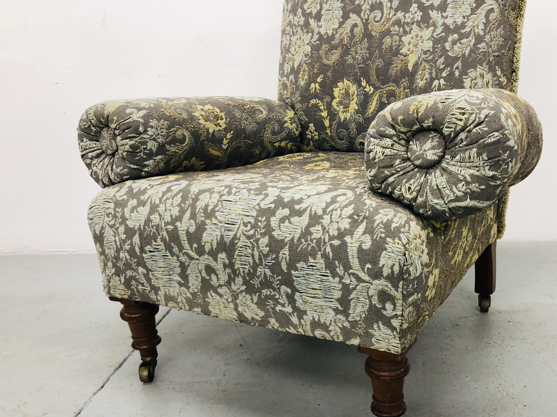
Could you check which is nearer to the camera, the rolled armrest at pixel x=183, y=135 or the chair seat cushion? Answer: chair seat cushion
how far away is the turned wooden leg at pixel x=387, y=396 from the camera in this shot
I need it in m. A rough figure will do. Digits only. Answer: 1.11
